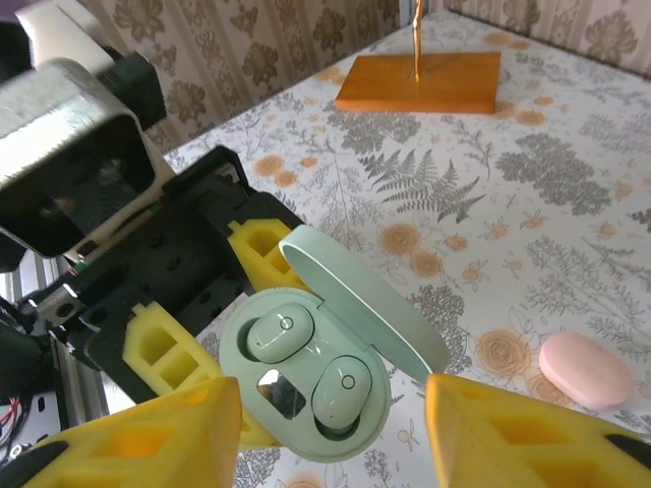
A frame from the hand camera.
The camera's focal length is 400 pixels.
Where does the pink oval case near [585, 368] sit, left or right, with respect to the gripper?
right
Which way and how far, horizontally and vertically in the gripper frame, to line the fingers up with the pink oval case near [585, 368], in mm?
182 right; 126 down
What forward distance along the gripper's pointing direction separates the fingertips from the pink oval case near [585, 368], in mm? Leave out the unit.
144
